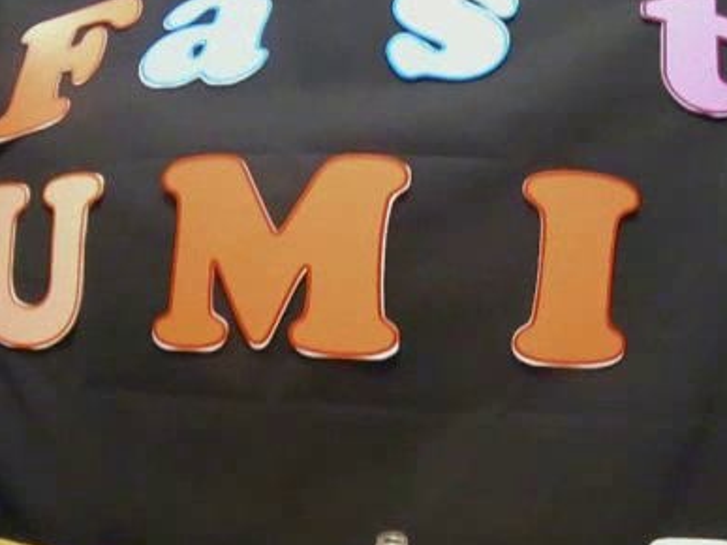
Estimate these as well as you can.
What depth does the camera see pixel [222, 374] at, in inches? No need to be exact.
33

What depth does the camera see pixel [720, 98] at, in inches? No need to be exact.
32

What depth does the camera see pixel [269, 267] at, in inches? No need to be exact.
33

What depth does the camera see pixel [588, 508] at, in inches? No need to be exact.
30

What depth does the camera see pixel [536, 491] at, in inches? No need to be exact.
31

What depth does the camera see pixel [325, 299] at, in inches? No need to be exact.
33

